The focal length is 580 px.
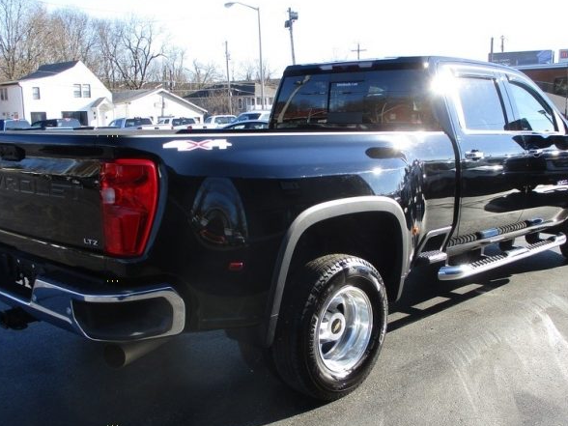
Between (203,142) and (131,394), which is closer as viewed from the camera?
(203,142)

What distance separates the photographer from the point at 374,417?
3.19 m

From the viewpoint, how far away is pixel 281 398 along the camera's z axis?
3.43 metres

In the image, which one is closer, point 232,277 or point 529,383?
point 232,277

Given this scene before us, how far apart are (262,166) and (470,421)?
1.80 metres

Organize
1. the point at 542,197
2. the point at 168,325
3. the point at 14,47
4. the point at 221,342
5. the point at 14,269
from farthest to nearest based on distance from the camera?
the point at 14,47, the point at 542,197, the point at 221,342, the point at 14,269, the point at 168,325

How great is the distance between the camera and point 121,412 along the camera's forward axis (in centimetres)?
329

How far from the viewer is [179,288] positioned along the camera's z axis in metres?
2.73

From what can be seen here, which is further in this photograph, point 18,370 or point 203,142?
point 18,370

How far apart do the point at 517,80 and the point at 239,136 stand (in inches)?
137

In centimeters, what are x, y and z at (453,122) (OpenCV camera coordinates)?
(127, -68, 429)

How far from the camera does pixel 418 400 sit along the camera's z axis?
3.36 meters

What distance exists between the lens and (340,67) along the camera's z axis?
490 cm

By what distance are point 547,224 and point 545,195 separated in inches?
16.5

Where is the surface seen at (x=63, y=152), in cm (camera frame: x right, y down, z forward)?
(-106, -29, 280)

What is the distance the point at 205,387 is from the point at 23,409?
1.04 meters

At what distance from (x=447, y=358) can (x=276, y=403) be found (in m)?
1.29

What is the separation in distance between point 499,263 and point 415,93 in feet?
5.20

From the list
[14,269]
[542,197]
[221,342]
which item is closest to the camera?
[14,269]

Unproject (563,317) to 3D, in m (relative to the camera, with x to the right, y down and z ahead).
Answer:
(2.33, 0.87, 4.70)

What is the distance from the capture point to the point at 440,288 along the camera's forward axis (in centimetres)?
555

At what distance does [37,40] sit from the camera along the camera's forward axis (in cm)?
7117

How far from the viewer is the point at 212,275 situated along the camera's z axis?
9.16ft
